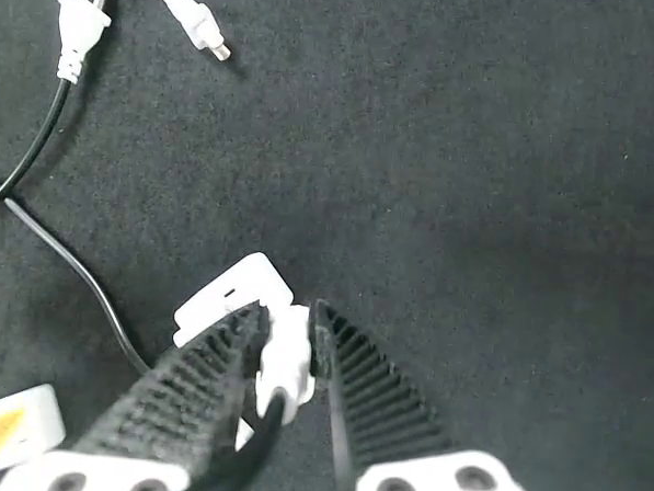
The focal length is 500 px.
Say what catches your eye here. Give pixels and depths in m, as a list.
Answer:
- white plug (288,358): 0.119 m

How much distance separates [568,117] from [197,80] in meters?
0.177

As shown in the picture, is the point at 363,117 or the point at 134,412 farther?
the point at 363,117

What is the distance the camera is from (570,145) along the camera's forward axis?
23.4 cm

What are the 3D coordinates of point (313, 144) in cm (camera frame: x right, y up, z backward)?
(-0.6, 4.9, -24.0)

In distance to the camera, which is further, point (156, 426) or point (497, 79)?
point (497, 79)

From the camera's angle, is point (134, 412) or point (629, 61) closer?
point (134, 412)

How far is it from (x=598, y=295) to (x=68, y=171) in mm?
261

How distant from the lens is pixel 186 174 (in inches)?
9.57

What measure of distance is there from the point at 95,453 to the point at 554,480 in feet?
0.726

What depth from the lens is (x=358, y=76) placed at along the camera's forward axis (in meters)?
0.240

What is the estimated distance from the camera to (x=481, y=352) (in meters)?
0.235

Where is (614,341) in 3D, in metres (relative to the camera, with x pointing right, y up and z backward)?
(0.131, -0.044, -0.232)

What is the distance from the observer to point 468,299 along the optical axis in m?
0.235

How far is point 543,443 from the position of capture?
0.765 feet

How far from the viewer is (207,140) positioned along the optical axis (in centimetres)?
24.3

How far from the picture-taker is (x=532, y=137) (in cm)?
23.5

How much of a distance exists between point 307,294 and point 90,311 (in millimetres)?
107
